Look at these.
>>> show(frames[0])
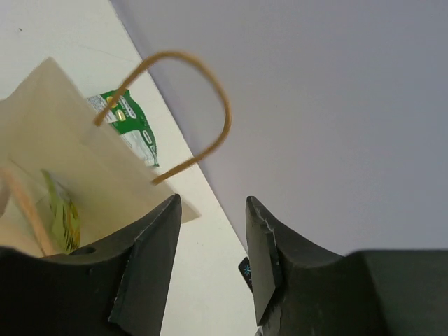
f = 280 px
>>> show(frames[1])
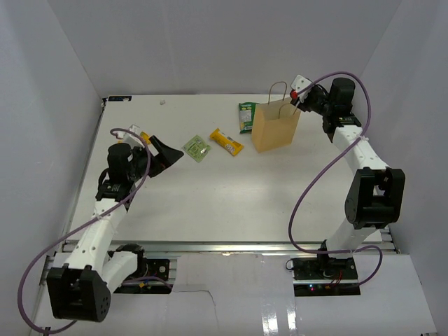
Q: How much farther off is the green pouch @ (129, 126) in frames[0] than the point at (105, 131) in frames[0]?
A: 20.4 cm.
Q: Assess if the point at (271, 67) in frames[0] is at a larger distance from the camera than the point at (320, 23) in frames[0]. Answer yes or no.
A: Yes.
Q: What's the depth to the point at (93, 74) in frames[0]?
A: 41.8 cm.
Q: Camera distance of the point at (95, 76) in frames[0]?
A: 42.0 cm.
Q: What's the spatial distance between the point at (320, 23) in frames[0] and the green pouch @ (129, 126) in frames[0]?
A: 28.2 cm.
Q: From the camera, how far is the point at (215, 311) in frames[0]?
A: 44.4 cm.
